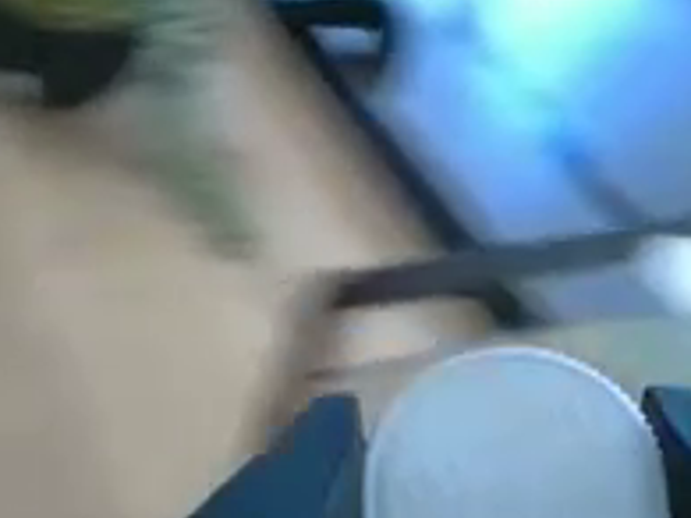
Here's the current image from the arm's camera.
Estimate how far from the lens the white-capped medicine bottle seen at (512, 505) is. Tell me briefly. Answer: About 9.6 cm.
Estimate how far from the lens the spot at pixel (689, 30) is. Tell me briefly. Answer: About 303.0 cm.
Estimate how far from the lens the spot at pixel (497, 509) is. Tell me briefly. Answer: About 9.6 cm.
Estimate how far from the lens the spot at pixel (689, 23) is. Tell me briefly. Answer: About 306.8 cm.
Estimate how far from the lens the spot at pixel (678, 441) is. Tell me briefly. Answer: About 9.3 cm.
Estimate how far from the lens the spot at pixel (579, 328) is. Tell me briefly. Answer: About 30.8 cm.
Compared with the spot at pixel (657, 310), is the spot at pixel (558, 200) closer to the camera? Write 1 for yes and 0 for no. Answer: 0
